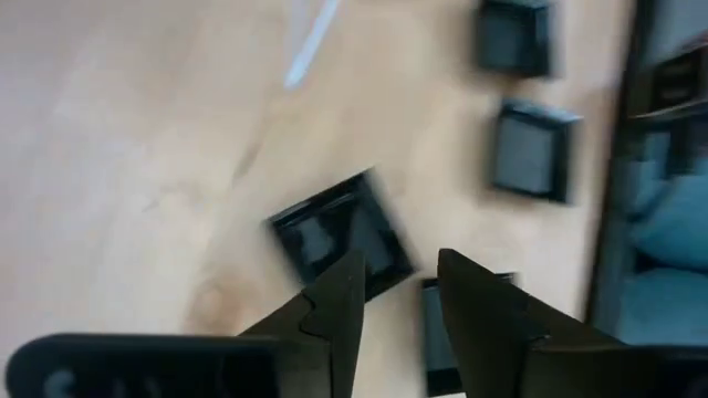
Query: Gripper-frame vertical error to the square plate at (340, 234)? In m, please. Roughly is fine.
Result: down 0.03 m
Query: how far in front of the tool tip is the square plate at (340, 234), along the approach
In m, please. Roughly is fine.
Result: 0.08 m
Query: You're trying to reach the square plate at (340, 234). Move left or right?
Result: left
